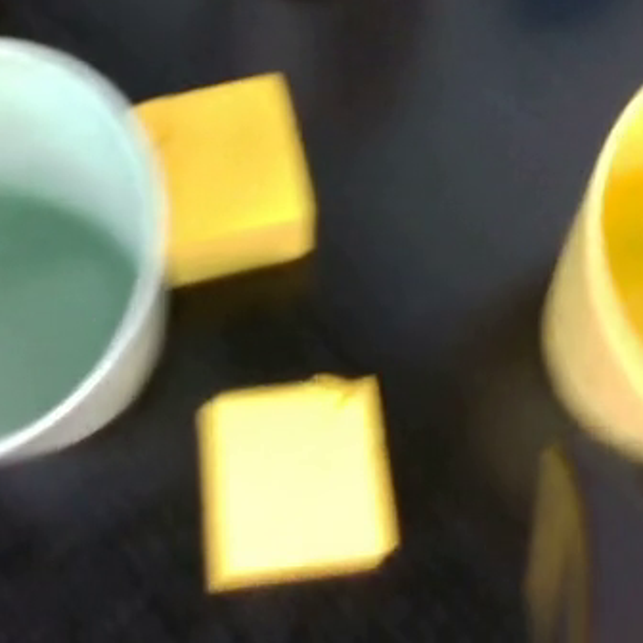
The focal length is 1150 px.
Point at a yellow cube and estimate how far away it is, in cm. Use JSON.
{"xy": [226, 140], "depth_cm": 28.2}
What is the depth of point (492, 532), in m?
0.282
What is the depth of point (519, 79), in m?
0.323
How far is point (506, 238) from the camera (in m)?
0.307
